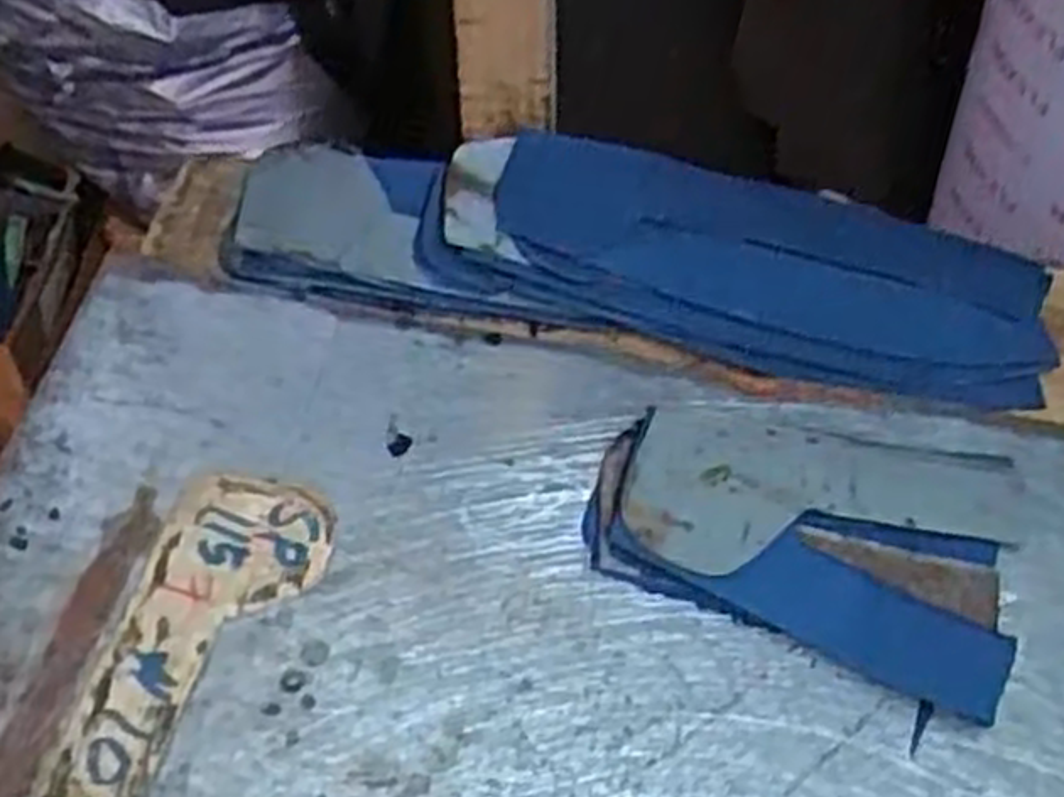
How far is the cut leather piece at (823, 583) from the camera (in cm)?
44.0
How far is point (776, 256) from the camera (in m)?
0.477
